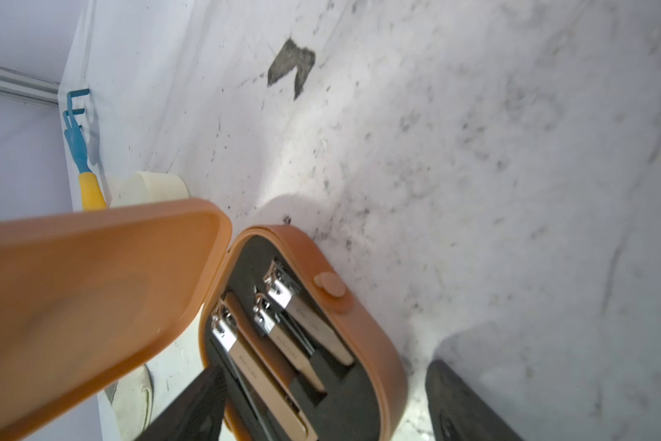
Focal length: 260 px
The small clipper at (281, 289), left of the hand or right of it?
left
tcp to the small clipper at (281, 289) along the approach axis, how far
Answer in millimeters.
about 26 millimeters
